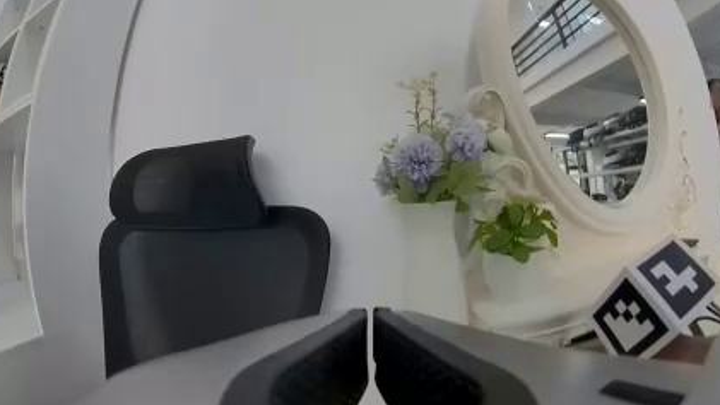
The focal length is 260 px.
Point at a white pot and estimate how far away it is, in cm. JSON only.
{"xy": [433, 286], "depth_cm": 30.9}
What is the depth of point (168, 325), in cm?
37.8
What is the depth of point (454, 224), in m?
0.329
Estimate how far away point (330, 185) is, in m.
0.490
